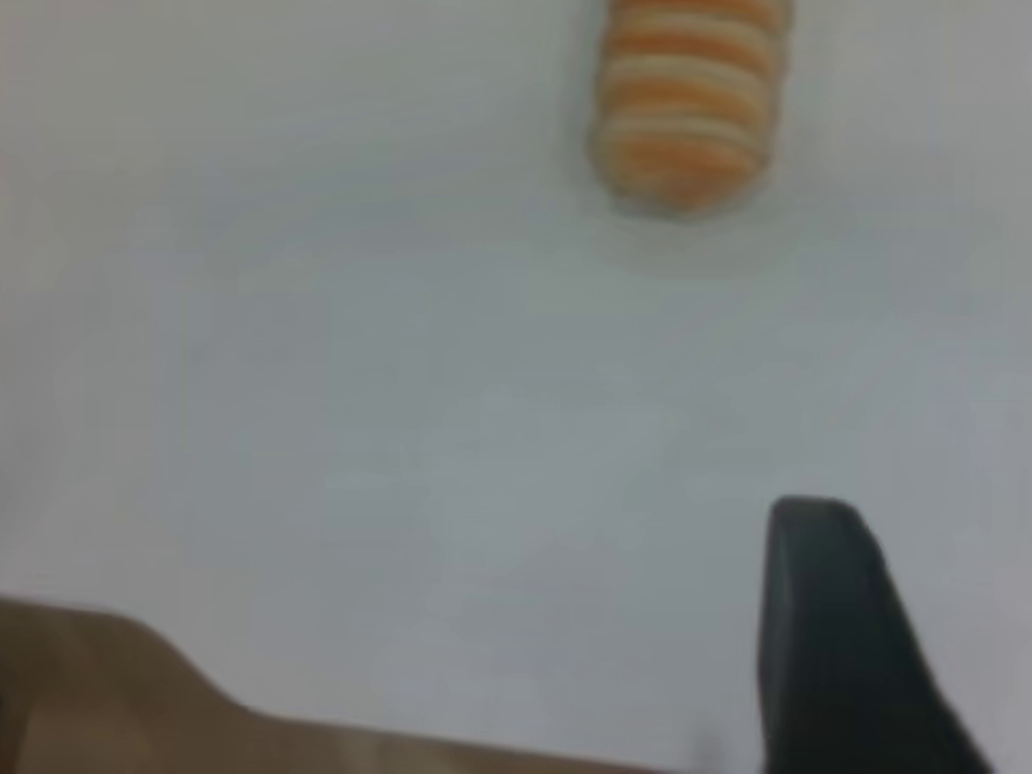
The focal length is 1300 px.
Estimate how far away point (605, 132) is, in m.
0.432
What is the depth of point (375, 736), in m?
0.397
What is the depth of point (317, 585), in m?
0.410
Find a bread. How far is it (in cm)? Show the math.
Pixel: (693, 65)
Edge pixels: (612, 4), (788, 29)
Apparent size = sqrt((788 - 612)^2 + (29 - 4)^2) = 178 px
Real size: about 6.0 cm
Distance from the camera = focal length * real size / apparent size = 1300 * 6.0 / 178 = 43.8 cm
